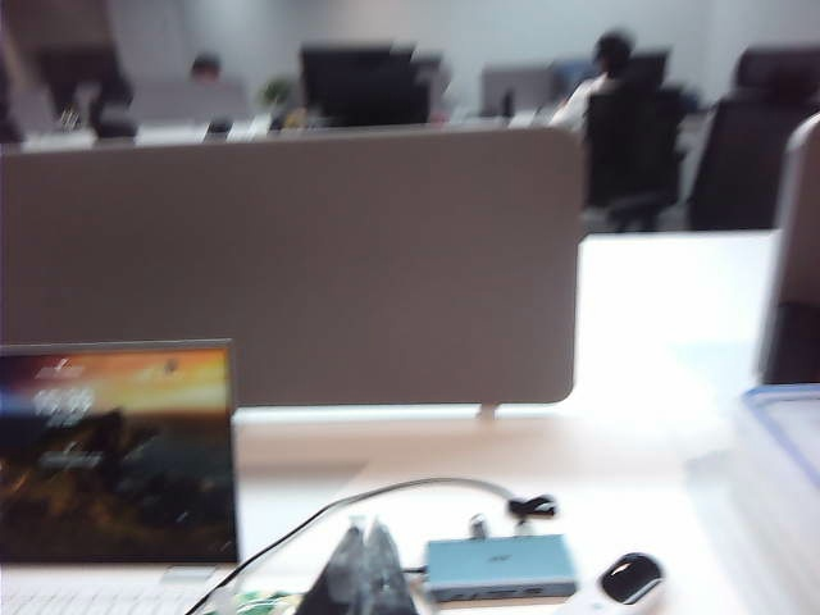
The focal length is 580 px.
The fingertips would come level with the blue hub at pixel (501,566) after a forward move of 23 centimeters.
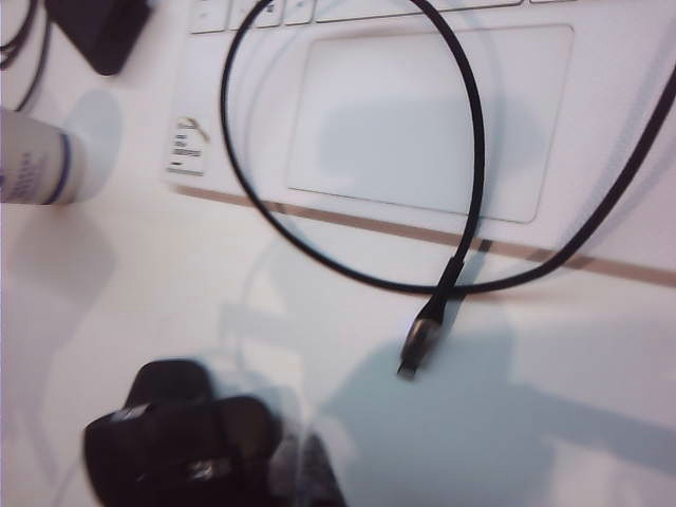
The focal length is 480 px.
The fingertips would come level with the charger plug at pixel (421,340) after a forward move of 7 centimeters.
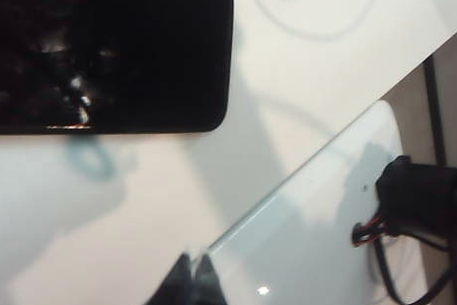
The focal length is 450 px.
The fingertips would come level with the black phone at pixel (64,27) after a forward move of 9 centimeters.
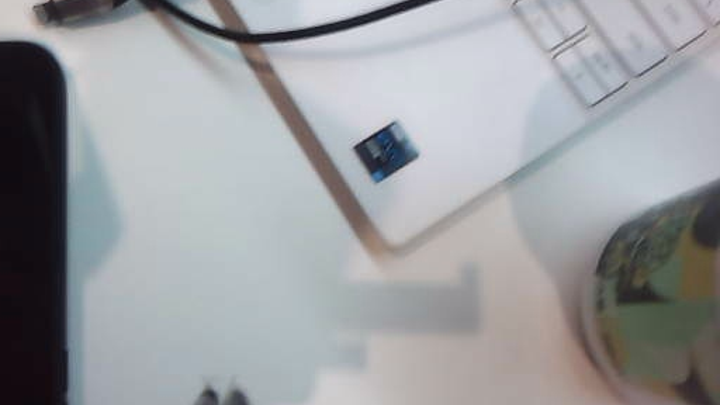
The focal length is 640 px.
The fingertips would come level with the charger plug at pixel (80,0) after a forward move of 14 centimeters.
